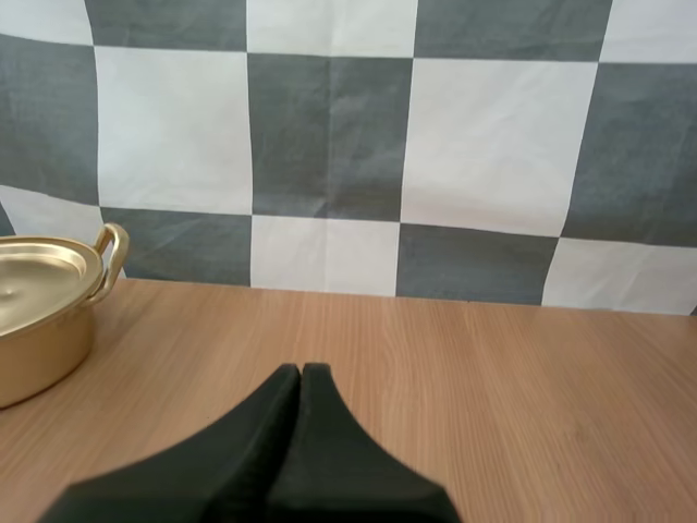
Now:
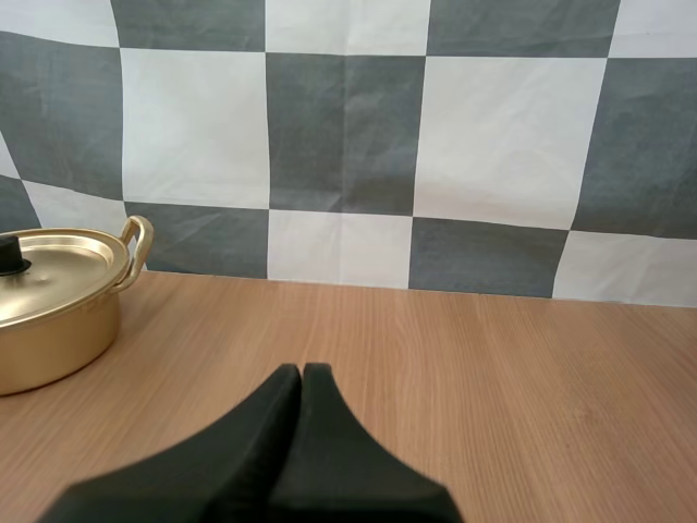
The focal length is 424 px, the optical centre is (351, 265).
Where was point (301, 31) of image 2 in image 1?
[283, 30]
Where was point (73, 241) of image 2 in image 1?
[44, 250]
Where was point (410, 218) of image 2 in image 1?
[397, 224]
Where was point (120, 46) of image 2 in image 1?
[94, 44]
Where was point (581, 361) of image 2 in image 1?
[570, 372]
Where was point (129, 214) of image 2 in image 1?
[104, 220]
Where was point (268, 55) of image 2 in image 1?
[250, 55]
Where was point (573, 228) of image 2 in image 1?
[563, 235]
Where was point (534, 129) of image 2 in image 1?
[523, 134]
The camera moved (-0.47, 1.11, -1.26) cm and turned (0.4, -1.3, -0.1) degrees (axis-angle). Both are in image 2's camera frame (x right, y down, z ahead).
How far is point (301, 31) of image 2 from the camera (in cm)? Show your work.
Same point in image 1: (283, 30)
Lens distortion: small
Corrected for the turn = (283, 30) rotated by (-0.4, 1.3, 0.1) degrees = (293, 35)
Shift in x = 293 - 301 = -8 px, too small to triangulate
Estimated depth ≈ 40.4 cm
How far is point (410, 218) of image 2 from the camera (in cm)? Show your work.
Same point in image 1: (397, 224)
Lens distortion: small
Corrected for the turn = (397, 224) rotated by (-0.4, 1.3, 0.1) degrees = (407, 227)
Shift in y = 227 - 218 = 9 px, too small to triangulate
Estimated depth ≈ 45.1 cm
